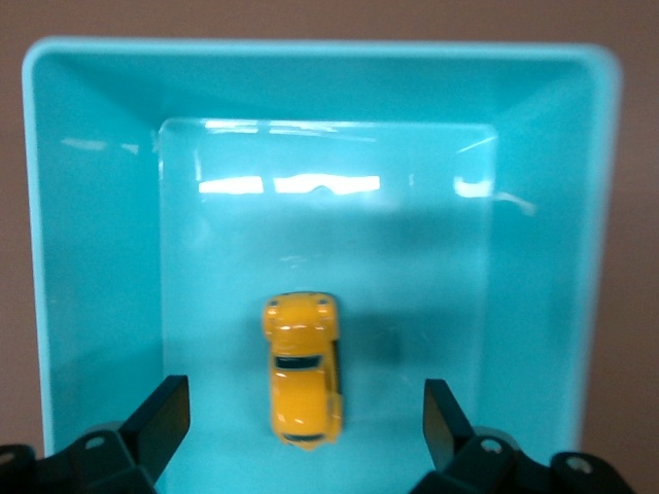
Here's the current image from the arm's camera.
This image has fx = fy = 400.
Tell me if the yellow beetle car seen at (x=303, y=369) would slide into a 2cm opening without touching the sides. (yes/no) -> No
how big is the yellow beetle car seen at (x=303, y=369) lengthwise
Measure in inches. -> 4.0in
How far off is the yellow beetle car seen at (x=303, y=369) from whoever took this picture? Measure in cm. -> 24.6cm
